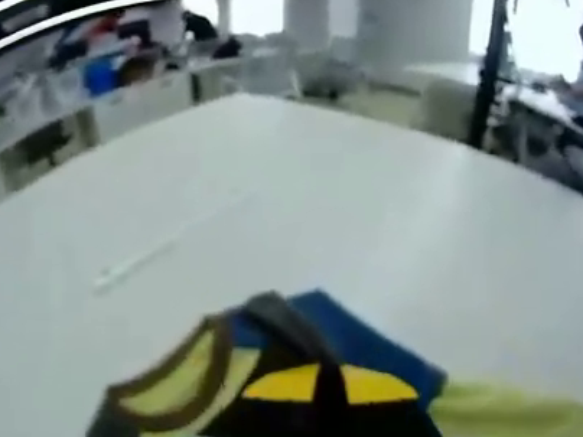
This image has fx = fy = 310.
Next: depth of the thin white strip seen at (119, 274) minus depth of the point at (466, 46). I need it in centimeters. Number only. -302.2
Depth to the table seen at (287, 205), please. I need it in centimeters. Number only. 44.1
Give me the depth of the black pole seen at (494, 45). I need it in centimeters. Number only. 59.3
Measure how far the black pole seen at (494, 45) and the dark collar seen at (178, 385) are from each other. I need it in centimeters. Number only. 95.4
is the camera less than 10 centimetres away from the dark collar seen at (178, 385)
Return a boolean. False
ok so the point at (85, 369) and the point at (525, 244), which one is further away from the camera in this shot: point at (525, 244)
